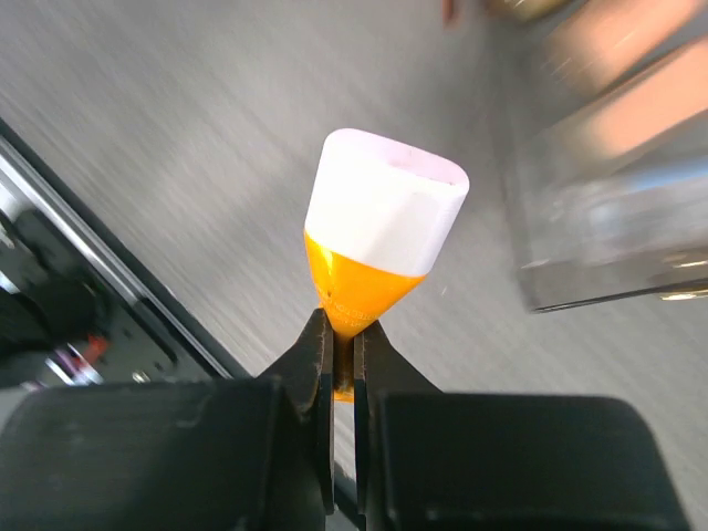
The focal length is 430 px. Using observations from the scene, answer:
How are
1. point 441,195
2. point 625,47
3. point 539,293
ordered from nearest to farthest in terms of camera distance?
point 441,195 < point 625,47 < point 539,293

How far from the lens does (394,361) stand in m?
0.097

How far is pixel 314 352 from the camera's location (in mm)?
101

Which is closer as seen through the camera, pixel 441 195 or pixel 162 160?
pixel 441 195

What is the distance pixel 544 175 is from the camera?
11.54 inches

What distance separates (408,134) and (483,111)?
0.052 metres

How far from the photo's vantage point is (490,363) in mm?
328

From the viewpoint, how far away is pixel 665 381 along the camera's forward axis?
0.310m

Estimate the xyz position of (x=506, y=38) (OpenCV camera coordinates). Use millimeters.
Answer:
(98, -147, 279)

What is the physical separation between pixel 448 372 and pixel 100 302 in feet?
0.966

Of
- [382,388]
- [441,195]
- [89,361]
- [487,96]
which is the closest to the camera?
[382,388]

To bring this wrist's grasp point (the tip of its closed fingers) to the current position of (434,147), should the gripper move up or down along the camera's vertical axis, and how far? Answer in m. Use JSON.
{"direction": "up", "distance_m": 0.100}

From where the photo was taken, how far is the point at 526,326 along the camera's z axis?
1.043 feet

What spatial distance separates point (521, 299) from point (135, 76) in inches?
13.17

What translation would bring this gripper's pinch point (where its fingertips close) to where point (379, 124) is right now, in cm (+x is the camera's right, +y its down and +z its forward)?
(2.0, -11.7, 15.5)

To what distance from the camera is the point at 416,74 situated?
0.961ft

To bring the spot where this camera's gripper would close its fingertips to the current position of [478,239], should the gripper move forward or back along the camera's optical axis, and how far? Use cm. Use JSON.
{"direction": "forward", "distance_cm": 16.1}

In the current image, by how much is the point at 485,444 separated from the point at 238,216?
0.327 metres

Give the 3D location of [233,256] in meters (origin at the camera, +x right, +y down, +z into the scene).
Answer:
(-0.097, -0.007, 0.347)

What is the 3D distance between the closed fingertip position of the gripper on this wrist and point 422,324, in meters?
0.192

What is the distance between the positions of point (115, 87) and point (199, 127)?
75 millimetres

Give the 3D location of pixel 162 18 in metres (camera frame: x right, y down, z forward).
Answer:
(-0.142, -0.181, 0.314)

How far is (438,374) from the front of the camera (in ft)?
1.109

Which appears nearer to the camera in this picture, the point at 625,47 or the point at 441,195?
the point at 441,195

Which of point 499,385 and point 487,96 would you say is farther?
point 499,385

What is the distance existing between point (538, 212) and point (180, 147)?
0.270 metres

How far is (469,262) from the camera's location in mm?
315
